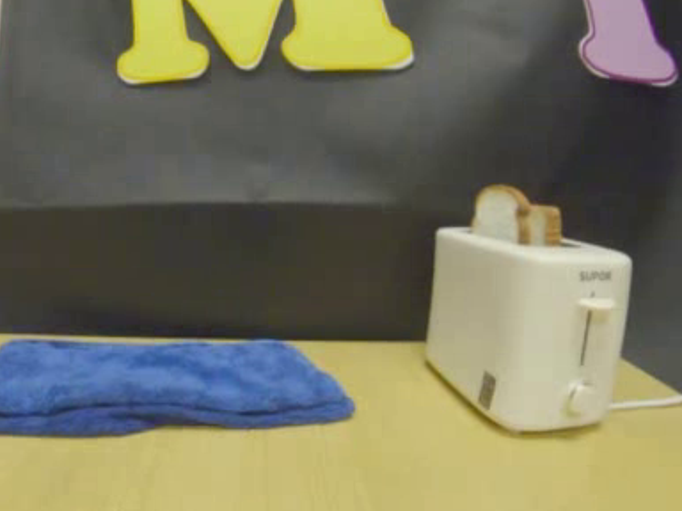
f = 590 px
How far is pixel column 118, row 355 from where the picture was taken? (Unit: cm) 53.6
From this vantage point, how far off is pixel column 452, row 199? (Unit: cm) 67.8
Determine whether pixel column 354, row 284 is located at a distance greater than 140 cm from the camera. Return a boolean. False
Pixel column 452, row 199 to pixel column 135, row 316, how far? (Unit: cm) 42.1
Say the depth of pixel column 174, row 57. (Unit: cm) 66.7
what is distance of pixel column 457, row 57 to the camera
(Unit: cm) 65.1
How far is pixel column 135, row 316 from me, looking through this camera? (Unit: cm) 69.7
Find out if pixel column 183, row 322 is farther than 38 cm from the camera
Return a boolean. True
